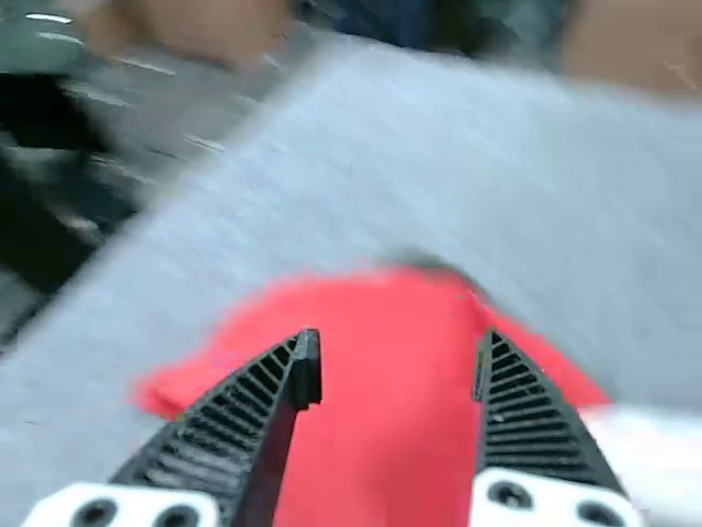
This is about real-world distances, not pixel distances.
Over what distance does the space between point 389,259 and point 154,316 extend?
198mm

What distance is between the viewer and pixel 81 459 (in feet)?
1.198

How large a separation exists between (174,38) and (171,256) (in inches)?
72.94

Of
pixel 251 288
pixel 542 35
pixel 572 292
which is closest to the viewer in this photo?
pixel 572 292

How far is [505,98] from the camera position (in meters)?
0.395

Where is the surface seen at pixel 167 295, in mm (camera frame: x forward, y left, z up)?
(412, 140, -31)

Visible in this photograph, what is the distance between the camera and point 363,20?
1634 millimetres

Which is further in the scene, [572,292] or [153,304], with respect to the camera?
[153,304]

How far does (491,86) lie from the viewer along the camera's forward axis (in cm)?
40.6

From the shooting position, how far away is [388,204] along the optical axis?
1.248 ft

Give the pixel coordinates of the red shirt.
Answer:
(384, 384)

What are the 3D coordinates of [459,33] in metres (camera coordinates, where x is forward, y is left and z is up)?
(1.616, -0.395, 0.725)

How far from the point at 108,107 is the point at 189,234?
1783mm

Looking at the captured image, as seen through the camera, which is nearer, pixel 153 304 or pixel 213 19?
pixel 153 304

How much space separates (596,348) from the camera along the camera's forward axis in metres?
0.282

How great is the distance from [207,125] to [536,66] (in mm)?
1072

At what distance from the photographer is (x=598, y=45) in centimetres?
120.2

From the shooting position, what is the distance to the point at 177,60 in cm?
195.2
